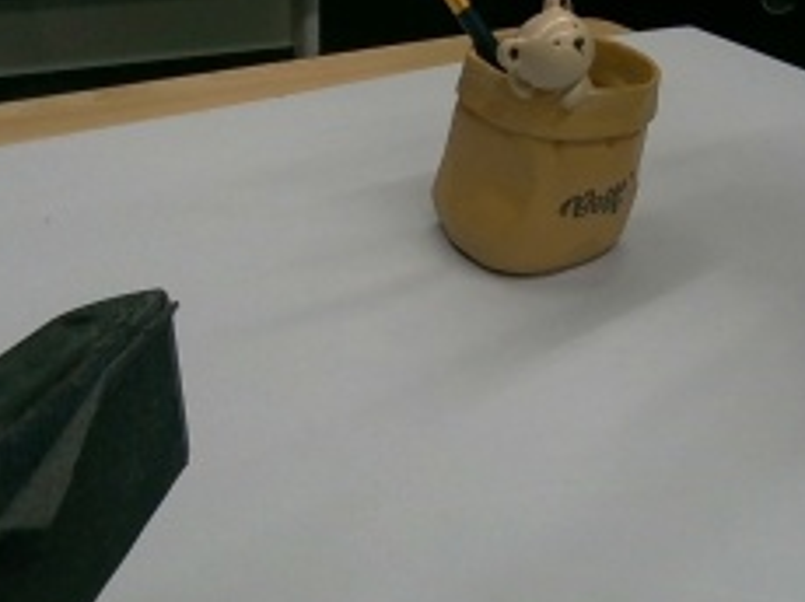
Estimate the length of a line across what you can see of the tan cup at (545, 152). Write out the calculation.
Actual span ≈ 7.4 cm
Opposite edges: (450, 130), (634, 174)
Span in pixels = sqrt((634 - 450)^2 + (174 - 130)^2) = 189 px
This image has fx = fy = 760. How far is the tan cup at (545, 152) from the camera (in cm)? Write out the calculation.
Depth = focal length * actual span / span in pixels = 760 * 7.4 / 189 = 29.8 cm
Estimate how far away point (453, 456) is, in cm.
22.6
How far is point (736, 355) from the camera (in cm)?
28.4
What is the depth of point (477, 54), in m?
0.29
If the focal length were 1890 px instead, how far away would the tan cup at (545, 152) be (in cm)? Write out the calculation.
Depth = focal length * actual span / span in pixels = 1890 * 7.4 / 189 = 74.0 cm
